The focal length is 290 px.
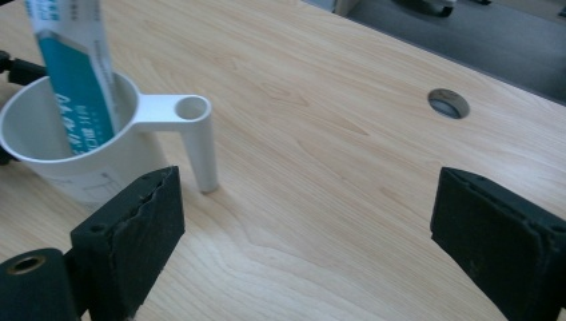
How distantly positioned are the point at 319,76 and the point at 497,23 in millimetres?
1844

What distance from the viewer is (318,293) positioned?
0.700 ft

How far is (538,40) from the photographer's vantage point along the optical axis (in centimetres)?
154.3

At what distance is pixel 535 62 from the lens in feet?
4.697

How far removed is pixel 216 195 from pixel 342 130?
14.5cm

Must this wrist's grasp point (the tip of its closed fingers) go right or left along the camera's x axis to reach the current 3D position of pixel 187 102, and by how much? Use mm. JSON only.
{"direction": "left", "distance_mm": 67}

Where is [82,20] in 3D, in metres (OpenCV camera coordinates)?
(-0.106, -0.075, 0.153)

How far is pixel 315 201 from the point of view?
255 millimetres

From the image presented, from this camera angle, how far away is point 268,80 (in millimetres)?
336

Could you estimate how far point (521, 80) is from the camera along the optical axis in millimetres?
1341

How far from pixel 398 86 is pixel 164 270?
31.7cm

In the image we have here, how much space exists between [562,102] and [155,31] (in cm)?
167.6

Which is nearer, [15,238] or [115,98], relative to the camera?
[115,98]

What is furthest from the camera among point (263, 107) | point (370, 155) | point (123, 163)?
point (263, 107)

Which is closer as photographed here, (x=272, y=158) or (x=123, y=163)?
(x=123, y=163)

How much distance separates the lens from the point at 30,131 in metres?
0.179

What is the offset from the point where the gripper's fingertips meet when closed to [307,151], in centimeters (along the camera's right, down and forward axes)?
(1.6, -1.8, 17.2)

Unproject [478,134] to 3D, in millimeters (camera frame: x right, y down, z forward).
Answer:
(218, -30, 318)

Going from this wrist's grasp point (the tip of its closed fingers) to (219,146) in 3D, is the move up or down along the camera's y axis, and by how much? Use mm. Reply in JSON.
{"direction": "up", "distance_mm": 23}

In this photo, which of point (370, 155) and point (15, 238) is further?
point (370, 155)

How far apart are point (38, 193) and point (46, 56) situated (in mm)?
142

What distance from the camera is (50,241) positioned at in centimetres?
21.8

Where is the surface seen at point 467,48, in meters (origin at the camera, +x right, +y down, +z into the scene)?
(0.941, -0.567, 1.451)

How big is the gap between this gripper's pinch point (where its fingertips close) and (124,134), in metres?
0.111

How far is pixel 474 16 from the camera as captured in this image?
5.356ft

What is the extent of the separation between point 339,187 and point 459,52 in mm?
1535

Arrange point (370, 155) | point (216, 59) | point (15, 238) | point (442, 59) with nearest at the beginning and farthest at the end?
1. point (15, 238)
2. point (370, 155)
3. point (216, 59)
4. point (442, 59)
